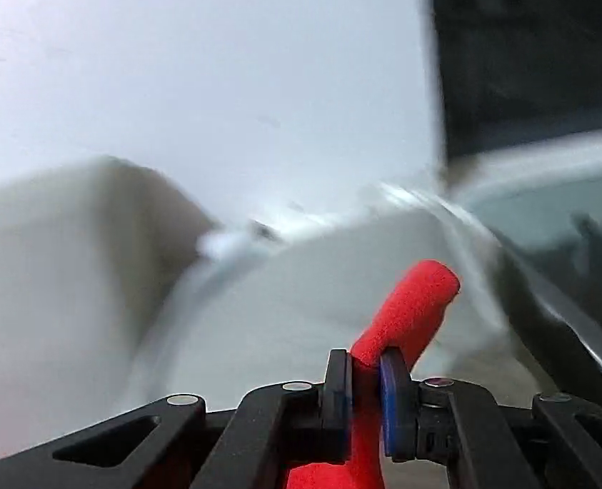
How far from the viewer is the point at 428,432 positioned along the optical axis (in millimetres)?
92

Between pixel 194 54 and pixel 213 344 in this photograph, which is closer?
pixel 213 344

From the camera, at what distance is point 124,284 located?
0.482 meters

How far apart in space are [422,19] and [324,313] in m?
0.366

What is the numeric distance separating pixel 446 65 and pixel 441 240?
35.9 cm

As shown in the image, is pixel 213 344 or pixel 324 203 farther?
pixel 324 203

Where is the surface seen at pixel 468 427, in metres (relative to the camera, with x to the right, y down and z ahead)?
(0.026, 0.029, 0.078)

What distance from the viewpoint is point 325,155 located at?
60.8cm

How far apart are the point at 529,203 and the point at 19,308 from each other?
0.611 metres

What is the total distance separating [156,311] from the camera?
516 millimetres

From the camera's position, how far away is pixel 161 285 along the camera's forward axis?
54.5 cm

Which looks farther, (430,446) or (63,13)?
(63,13)

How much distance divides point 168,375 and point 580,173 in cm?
61.3

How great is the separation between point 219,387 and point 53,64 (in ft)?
1.306

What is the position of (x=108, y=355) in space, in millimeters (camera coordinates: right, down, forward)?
(-184, 105, 473)

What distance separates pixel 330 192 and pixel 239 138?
0.125m

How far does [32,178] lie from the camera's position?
1.741 feet

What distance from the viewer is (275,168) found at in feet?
1.996

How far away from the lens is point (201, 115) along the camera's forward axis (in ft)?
1.881

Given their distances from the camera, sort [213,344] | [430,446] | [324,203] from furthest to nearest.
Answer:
[324,203], [213,344], [430,446]

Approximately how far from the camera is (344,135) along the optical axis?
0.602 meters

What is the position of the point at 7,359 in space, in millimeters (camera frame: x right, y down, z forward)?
(-298, 115, 468)

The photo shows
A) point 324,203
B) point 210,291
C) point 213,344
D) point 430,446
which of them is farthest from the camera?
point 324,203
